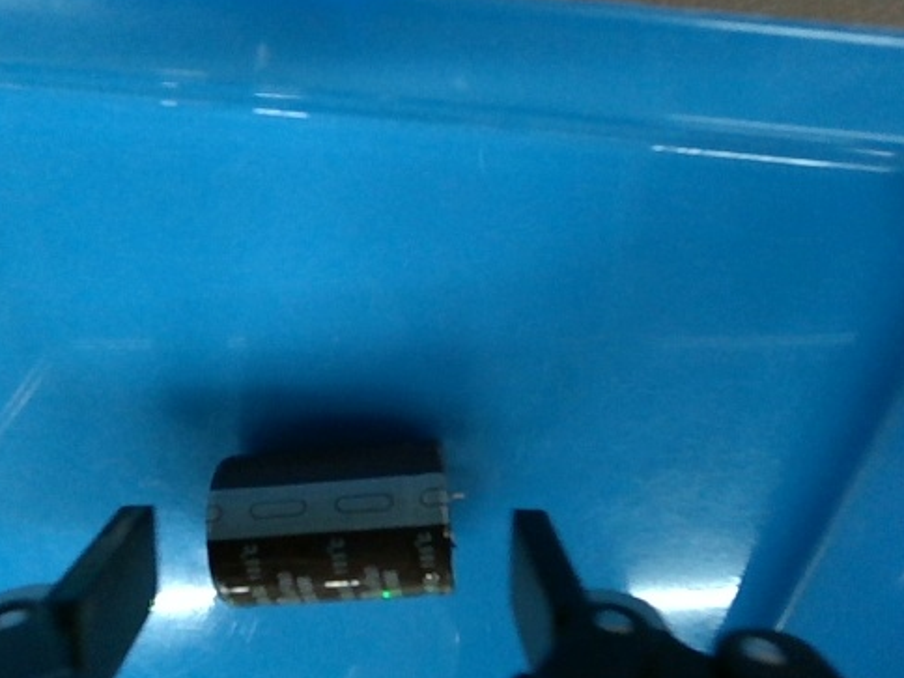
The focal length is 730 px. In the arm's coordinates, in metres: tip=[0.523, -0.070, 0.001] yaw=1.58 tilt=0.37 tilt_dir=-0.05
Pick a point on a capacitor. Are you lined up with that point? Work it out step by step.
Capacitor: at (333, 533)
Spot straight below the gripper: (334, 537)
Gap right in the picture ≈ 0.002 m
Gap up in the picture ≈ 0.028 m
Picture right, in the arm's axes = (cos(yaw), sin(yaw)) = (cos(1.58), sin(1.58)) = (-0.009, 1.000)
Picture up, in the arm's axes = (-sin(yaw), cos(yaw)) = (-1.000, -0.009)
Move = gap right · picture right + gap up · picture up = 0.002 · (-0.009, 1.000) + 0.028 · (-1.000, -0.009) = (-0.028, 0.002) m
Target = tip + move = (0.523, -0.070) + (-0.028, 0.002) = (0.495, -0.068) m
Length of the move = √((-0.028)² + 0.002²) = 0.028 m
Lined up (within 0.02 m)? 0.028 ≥ 0.02, so no
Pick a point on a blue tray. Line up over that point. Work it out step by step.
Blue tray: at (337, 204)
Spot straight below the gripper: (334, 537)
Gap right in the picture ≈ 0.004 m
Gap up in the picture ≈ 0.084 m
Picture right, in the arm's axes = (cos(yaw), sin(yaw)) = (cos(1.58), sin(1.58)) = (-0.009, 1.000)
Picture up, in the arm's axes = (-sin(yaw), cos(yaw)) = (-1.000, -0.009)
Move = gap right · picture right + gap up · picture up = 0.004 · (-0.009, 1.000) + 0.084 · (-1.000, -0.009) = (-0.084, 0.003) m
Target = tip + move = (0.523, -0.070) + (-0.084, 0.003) = (0.439, -0.067) m
Length of the move = √((-0.084)² + 0.003²) = 0.084 m
Already lined up (within 0.02 m)? 0.084 ≥ 0.02, so no
